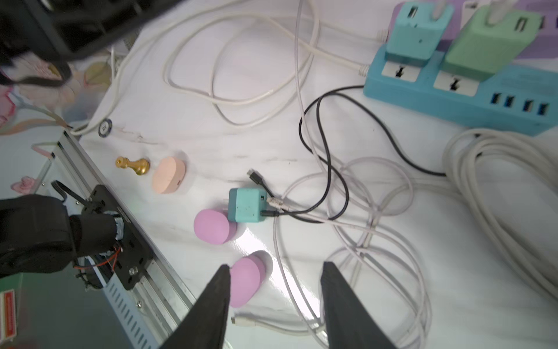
Which border of the image, left or right, is farther from the peach headset case located at <168, 175>? -> right
Which way should the peach headset case located at <168, 175> be pushed to move it toward the nearest side edge of the photo, left or right? -> left
